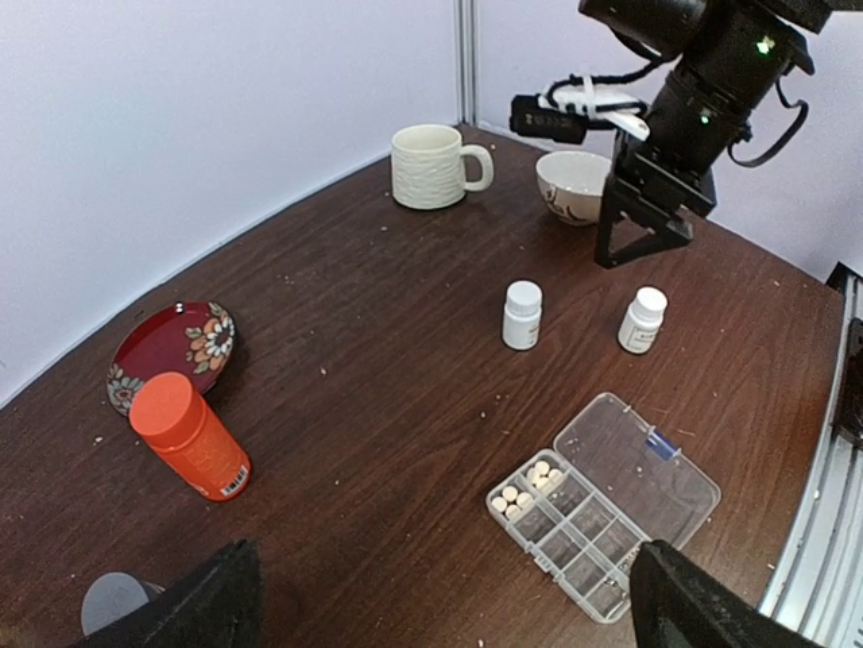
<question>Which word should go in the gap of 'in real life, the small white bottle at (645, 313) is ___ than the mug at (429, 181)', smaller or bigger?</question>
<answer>Smaller.</answer>
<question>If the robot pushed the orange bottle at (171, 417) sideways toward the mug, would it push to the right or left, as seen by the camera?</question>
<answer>Right.</answer>
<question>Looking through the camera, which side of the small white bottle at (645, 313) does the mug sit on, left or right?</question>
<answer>Left.</answer>
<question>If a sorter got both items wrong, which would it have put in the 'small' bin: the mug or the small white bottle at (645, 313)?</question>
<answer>The mug.</answer>
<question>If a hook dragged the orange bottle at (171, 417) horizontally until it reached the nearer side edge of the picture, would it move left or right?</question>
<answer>Left.</answer>
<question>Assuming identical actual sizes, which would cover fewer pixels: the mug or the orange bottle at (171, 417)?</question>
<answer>The mug.</answer>
